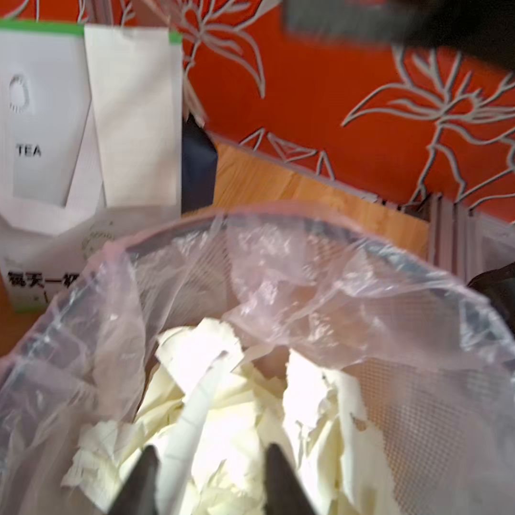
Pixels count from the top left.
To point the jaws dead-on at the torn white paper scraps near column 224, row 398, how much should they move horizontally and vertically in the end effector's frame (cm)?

right by 0.9 cm, down by 7.9 cm

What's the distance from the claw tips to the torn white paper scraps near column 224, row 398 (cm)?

approximately 12.7 cm

